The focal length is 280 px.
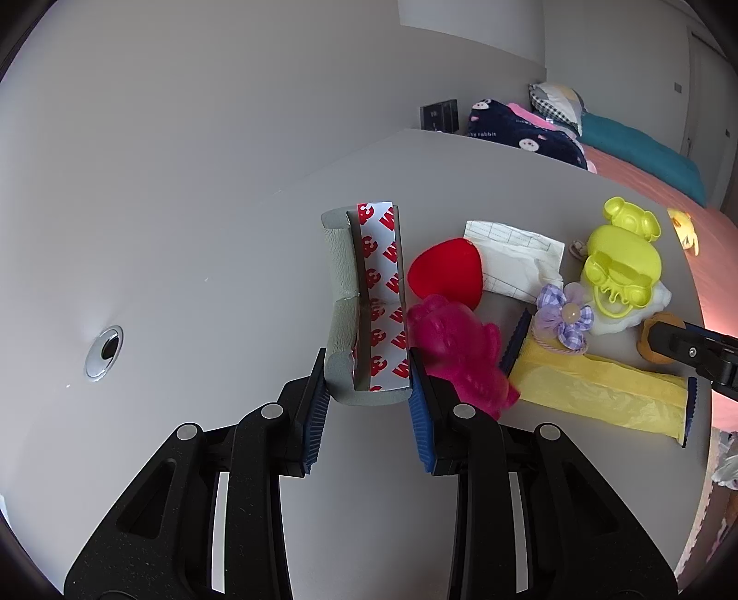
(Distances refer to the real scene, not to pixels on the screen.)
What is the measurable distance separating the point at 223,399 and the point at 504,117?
72.5 cm

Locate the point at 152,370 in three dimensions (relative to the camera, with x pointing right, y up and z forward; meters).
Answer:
(-0.164, -0.057, 0.163)

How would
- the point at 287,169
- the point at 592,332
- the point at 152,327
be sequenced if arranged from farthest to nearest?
the point at 287,169, the point at 152,327, the point at 592,332

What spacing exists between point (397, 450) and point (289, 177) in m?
0.334

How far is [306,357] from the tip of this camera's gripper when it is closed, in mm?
50

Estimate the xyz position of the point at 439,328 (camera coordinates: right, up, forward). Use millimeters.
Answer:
(29, -14, 116)

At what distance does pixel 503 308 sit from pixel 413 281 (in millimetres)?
62

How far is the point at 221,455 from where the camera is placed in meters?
0.063

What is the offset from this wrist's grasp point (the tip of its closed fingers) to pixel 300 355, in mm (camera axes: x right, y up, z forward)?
(-41, -2, 33)

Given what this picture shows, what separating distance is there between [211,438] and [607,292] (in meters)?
0.203

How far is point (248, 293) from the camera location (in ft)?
0.681

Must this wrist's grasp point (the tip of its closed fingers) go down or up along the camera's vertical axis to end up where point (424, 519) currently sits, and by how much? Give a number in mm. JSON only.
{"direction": "down", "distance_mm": 64}

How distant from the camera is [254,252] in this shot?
9.64 inches

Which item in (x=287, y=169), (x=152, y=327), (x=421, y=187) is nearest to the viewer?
(x=152, y=327)

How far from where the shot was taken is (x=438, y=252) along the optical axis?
166 millimetres

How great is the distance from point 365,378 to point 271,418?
0.038 meters

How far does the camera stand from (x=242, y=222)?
29.0 cm

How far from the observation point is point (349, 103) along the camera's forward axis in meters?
0.352

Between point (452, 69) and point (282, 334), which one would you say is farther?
point (452, 69)

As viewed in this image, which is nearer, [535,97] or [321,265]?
[321,265]

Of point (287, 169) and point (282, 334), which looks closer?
point (282, 334)

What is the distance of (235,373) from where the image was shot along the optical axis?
6.25 inches

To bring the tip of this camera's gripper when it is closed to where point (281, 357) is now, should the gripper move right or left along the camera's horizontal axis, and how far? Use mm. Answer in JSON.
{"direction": "left", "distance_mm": 54}

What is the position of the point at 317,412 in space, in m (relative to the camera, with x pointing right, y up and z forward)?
(-0.017, -0.037, 0.084)

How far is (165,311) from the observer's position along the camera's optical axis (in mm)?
205

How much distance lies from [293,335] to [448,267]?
10.4 cm

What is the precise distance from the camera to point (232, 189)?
280 millimetres
